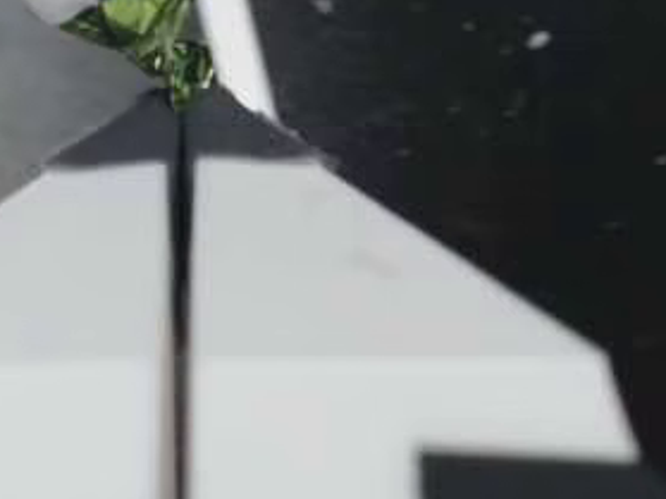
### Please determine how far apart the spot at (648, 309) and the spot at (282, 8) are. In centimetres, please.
10.0cm.

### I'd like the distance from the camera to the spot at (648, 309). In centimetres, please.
32.8cm.

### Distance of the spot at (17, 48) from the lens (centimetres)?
33.2cm.

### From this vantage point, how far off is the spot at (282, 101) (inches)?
13.0in.

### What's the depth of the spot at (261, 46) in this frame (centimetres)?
32.9cm.

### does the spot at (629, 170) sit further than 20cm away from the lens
Yes.

